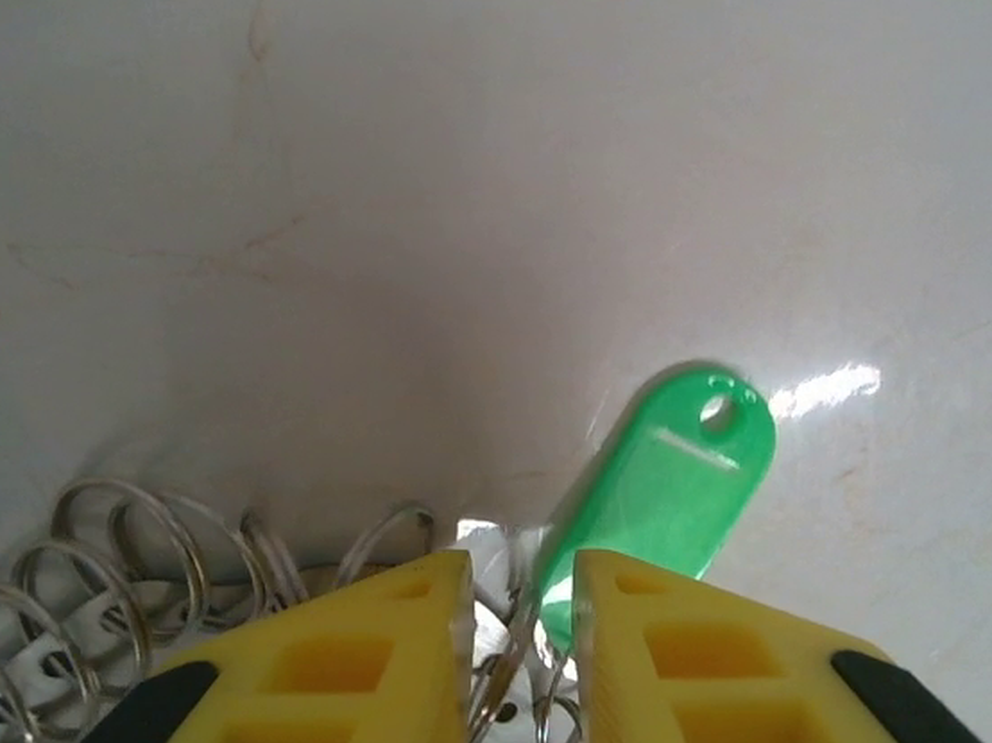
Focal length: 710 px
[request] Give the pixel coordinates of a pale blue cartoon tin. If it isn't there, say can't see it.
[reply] can't see it
